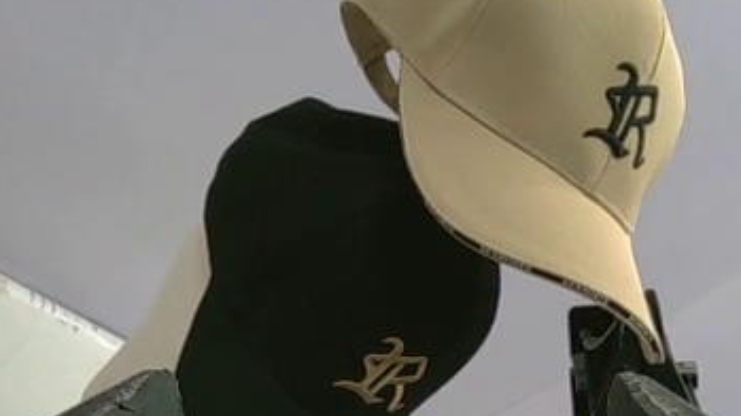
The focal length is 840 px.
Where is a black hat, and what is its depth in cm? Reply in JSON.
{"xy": [332, 355], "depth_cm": 42.1}
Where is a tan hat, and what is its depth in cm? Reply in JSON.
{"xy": [544, 79], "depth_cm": 38.1}
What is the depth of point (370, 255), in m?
0.414
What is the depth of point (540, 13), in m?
0.381
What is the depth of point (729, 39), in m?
0.802
